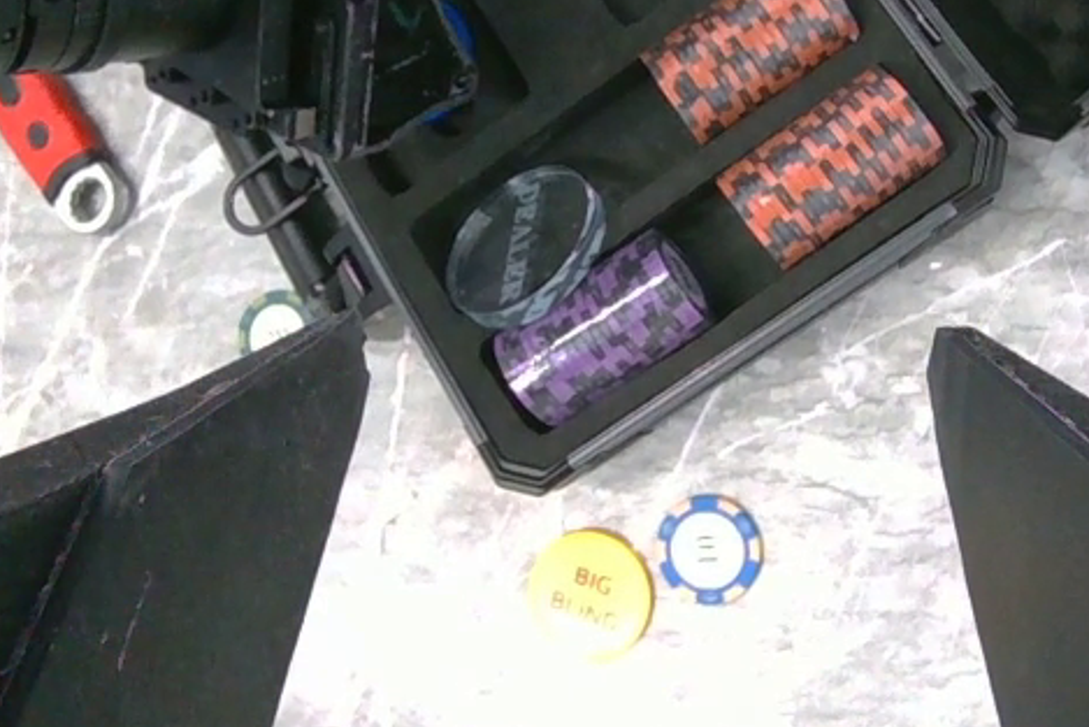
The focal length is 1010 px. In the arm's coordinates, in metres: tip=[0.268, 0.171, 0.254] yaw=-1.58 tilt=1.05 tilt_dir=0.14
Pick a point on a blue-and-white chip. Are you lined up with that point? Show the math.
Blue-and-white chip: pixel (709, 549)
Where the gripper would land if lowered straight down: (832, 366)
Error right in the image ~ -0.048 m
Error up in the image ~ -0.068 m
Image right, in the arm's axes = (cos(yaw), sin(yaw)) = (cos(-1.58), sin(-1.58)) = (-0.009, -1.000)
Image up, in the arm's axes = (-sin(yaw), cos(yaw)) = (1.000, -0.009)
Move = error right * image right + error up * image up = -0.048 * (-0.009, -1.000) + (-0.068) * (1.000, -0.009) = (-0.068, 0.049) m
New position = tip + move = (0.268, 0.171) + (-0.068, 0.049) = (0.200, 0.220) m
Distance to move = sqrt((-0.068)**2 + 0.049**2) = 0.084 m
Lined up (within 0.02 m)? 0.084 >= 0.02, so no
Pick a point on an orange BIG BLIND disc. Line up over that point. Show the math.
Orange BIG BLIND disc: pixel (586, 591)
Where the gripper would land if lowered straight down: (832, 366)
Error right in the image ~ -0.097 m
Error up in the image ~ -0.086 m
Image right, in the arm's axes = (cos(yaw), sin(yaw)) = (cos(-1.58), sin(-1.58)) = (-0.009, -1.000)
Image up, in the arm's axes = (-sin(yaw), cos(yaw)) = (1.000, -0.009)
Move = error right * image right + error up * image up = -0.097 * (-0.009, -1.000) + (-0.086) * (1.000, -0.009) = (-0.085, 0.098) m
New position = tip + move = (0.268, 0.171) + (-0.085, 0.098) = (0.183, 0.269) m
Distance to move = sqrt((-0.085)**2 + 0.098**2) = 0.130 m
Lined up to begin with (within 0.02 m)? 0.130 >= 0.02, so no
